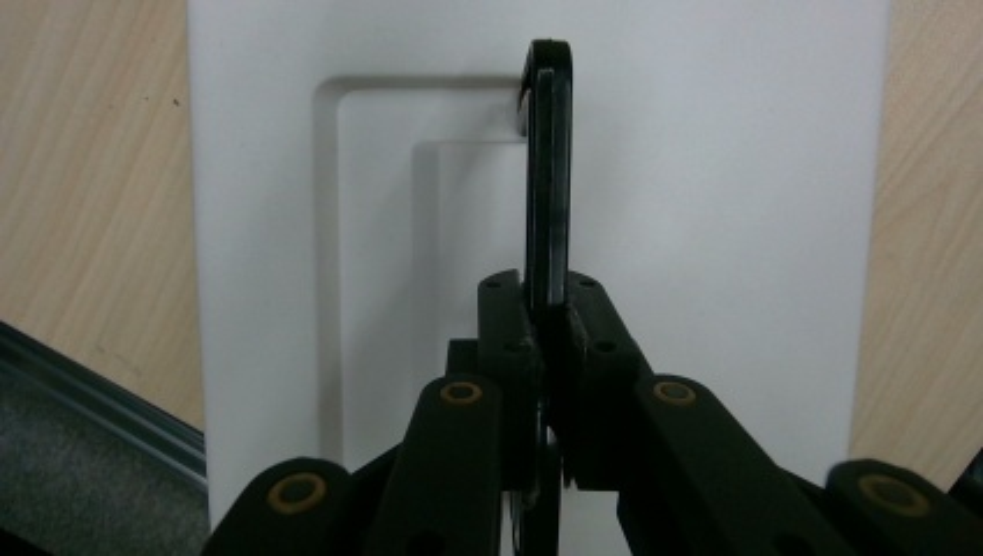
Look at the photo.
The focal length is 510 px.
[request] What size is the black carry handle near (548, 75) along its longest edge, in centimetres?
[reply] 4.9
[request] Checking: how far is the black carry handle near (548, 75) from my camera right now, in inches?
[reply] 3.5
